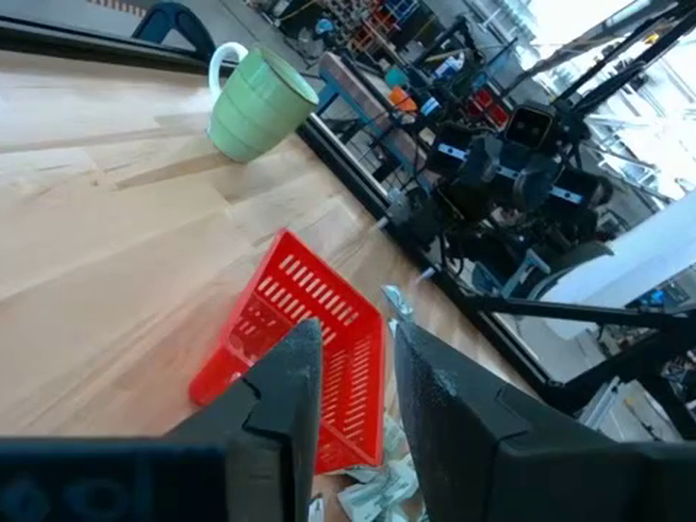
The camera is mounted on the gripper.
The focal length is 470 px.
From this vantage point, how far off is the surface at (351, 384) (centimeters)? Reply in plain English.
The camera is separated from the surface at (351, 384) by 33.2 centimeters.
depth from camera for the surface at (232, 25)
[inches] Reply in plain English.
The camera sees the surface at (232, 25) at a depth of 149.7 inches.
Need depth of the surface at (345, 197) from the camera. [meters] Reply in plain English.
The camera is separated from the surface at (345, 197) by 0.717 meters.
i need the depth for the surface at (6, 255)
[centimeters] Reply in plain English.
From the lens, the surface at (6, 255) is about 23.4 centimeters away.
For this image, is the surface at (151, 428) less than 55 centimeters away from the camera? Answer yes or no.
Yes
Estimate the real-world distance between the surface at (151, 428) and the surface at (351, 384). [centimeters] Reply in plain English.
The actual distance between the surface at (151, 428) and the surface at (351, 384) is close to 14.3 centimeters.
